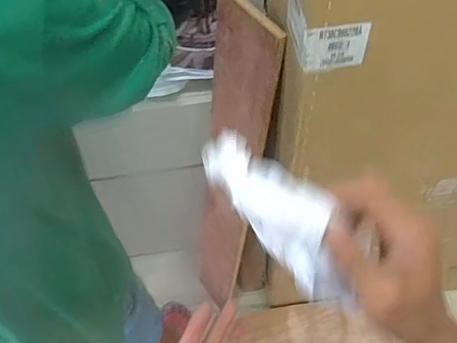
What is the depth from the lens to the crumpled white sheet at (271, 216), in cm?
33.7
